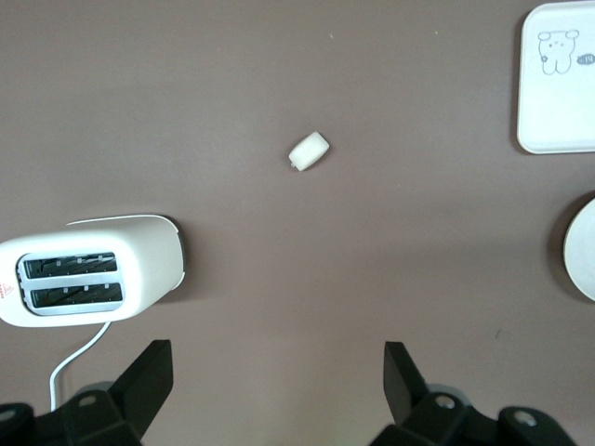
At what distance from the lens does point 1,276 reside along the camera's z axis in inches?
18.79

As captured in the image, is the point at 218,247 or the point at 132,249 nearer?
the point at 132,249

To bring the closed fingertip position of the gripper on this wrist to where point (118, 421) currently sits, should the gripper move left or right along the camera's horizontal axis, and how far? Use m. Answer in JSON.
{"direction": "left", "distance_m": 0.036}

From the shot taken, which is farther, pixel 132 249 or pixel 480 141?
pixel 480 141

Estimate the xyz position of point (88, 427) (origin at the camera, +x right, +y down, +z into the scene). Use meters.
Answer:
(-0.054, 0.051, 0.091)

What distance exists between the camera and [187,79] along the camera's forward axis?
0.588 m

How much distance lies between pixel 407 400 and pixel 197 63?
1.976ft

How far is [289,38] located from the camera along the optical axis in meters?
0.571

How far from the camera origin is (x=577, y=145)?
0.570 m

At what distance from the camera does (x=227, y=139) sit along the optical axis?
599 millimetres

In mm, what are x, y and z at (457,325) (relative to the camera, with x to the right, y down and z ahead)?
(275, 172, 625)

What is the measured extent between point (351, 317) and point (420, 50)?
0.453 meters

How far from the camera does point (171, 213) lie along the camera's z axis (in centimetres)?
62.2

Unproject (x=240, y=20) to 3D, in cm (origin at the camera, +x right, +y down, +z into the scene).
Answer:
(-9.6, -32.9, 57.1)

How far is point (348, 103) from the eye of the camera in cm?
58.2

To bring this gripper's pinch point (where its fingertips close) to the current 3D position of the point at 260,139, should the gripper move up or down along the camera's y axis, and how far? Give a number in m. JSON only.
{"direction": "up", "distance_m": 0.207}

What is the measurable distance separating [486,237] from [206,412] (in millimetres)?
594

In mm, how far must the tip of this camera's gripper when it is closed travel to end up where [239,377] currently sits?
549

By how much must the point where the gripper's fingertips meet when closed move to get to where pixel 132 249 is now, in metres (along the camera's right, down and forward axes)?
(-0.210, -0.033, 0.307)

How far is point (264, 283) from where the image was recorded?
2.072 ft

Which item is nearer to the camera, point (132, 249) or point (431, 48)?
point (132, 249)

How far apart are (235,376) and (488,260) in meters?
0.492

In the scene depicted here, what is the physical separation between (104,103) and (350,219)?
1.500 ft

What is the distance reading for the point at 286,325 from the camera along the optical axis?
0.641 metres

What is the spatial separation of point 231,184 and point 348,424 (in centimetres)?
48.5
